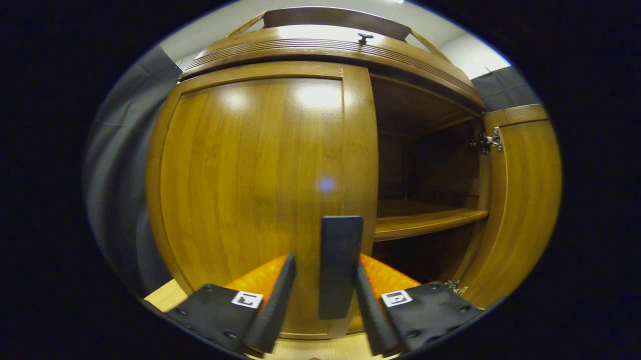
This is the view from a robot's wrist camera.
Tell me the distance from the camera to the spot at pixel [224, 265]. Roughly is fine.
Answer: Around 5 inches.
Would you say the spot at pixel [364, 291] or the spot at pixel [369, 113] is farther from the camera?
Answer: The spot at pixel [369, 113].
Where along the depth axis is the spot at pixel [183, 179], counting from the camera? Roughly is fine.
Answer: Around 5 inches.
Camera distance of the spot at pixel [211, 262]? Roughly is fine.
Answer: Around 5 inches.
